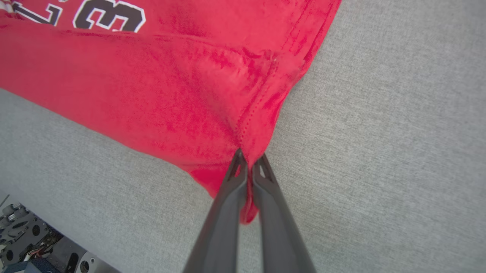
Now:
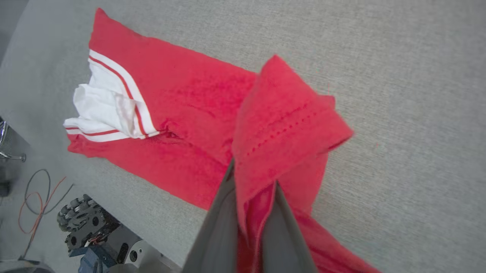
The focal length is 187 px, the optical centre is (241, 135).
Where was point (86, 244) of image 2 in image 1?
[26, 258]
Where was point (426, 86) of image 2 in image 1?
[396, 51]
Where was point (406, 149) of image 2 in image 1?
[379, 119]
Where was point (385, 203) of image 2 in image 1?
[359, 180]
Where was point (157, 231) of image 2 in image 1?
[94, 235]
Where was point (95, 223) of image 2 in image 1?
[35, 233]
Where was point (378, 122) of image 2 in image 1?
[348, 90]
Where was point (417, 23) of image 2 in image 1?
out of view
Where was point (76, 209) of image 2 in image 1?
[11, 217]
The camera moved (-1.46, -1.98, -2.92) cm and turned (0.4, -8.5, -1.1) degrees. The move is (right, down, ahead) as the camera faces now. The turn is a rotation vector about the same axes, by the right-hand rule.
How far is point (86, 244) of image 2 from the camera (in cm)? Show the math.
In image 1: (26, 258)
Lens distortion: too large to triangulate
Depth ≈ 47.1 cm
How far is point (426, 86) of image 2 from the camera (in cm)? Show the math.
In image 1: (396, 51)
Lens distortion: too large to triangulate
Depth ≈ 14.7 cm
